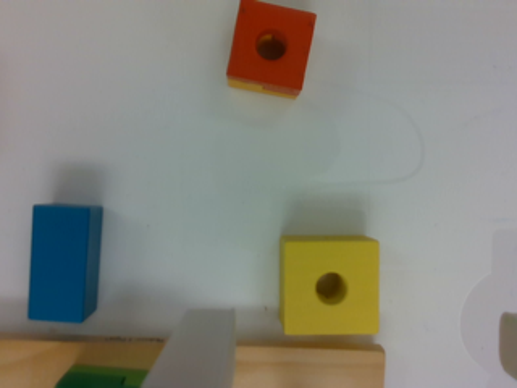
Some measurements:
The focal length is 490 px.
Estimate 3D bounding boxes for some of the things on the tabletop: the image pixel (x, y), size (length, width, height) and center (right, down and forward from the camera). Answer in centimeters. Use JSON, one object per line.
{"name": "blue block", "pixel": [65, 251], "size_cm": [6.0, 3.1, 2.8], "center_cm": [-10.3, 3.6, 27.3]}
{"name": "yellow block", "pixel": [328, 285], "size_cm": [5.2, 5.2, 2.9], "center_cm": [3.7, 4.8, 27.6]}

